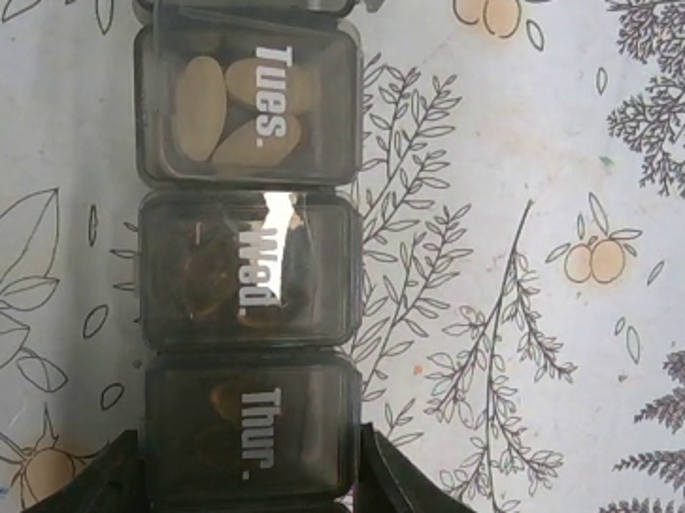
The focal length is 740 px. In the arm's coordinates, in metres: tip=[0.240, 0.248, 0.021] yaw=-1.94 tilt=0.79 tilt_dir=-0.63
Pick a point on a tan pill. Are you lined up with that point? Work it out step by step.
Tan pill: pixel (199, 117)
Spot straight below the gripper: (254, 448)
Error right in the image ≈ -0.014 m
Error up in the image ≈ 0.060 m
Image right, in the arm's axes = (cos(yaw), sin(yaw)) = (cos(-1.94), sin(-1.94)) = (-0.361, -0.933)
Image up, in the arm's axes = (-sin(yaw), cos(yaw)) = (0.933, -0.361)
Move = error right · image right + error up · image up = -0.014 · (-0.361, -0.933) + 0.060 · (0.933, -0.361) = (0.061, -0.009) m
Target = tip + move = (0.240, 0.248) + (0.061, -0.009) = (0.301, 0.239) m
Length of the move = √(0.061² + (-0.009)²) = 0.062 m
Lined up (within 0.02 m)? 0.062 ≥ 0.02, so no
